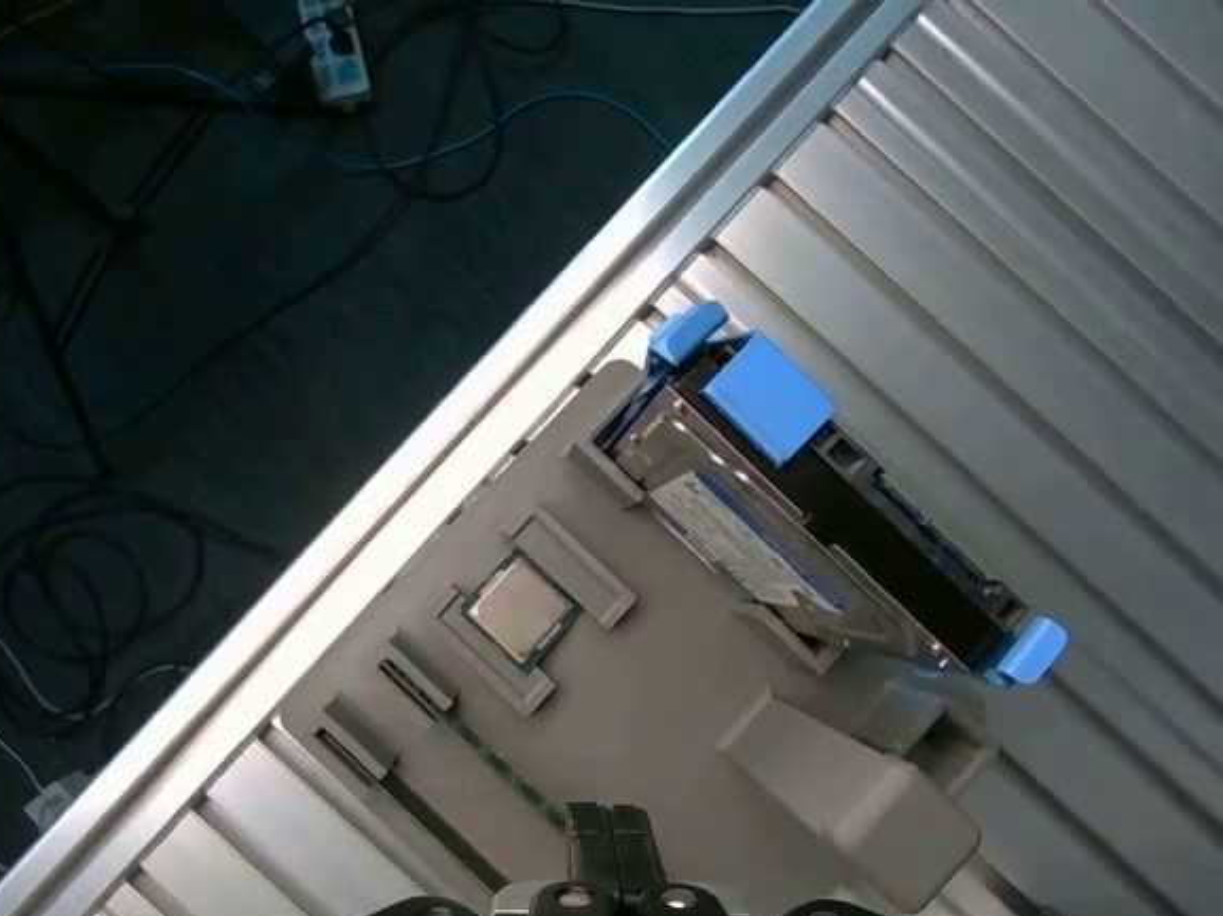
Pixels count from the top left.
* **the processor chip seen at (519,608)_width:** 3.7 centimetres
